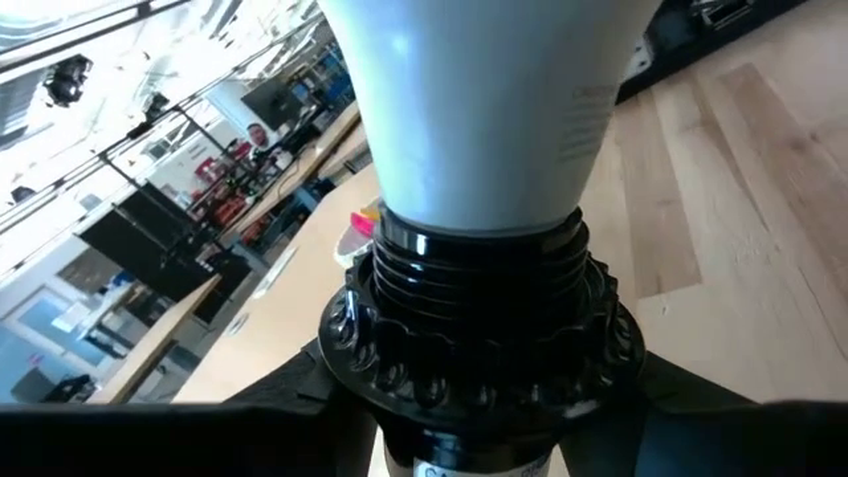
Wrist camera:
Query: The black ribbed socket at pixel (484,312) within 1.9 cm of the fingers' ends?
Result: no
